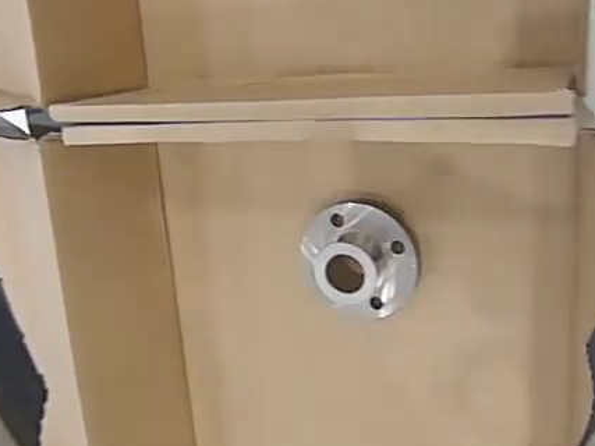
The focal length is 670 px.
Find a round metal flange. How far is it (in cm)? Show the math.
Pixel: (357, 258)
Endpoints: (341, 203), (385, 317)
Apparent size = √((385 − 341)² + (317 − 203)²) = 122 px
Physical size ≈ 5.7 cm
Distance = focal length × physical size / apparent size = 670 × 5.7 / 122 = 31.3 cm
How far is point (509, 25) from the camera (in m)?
0.262
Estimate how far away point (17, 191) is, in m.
0.318
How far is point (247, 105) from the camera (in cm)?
24.3
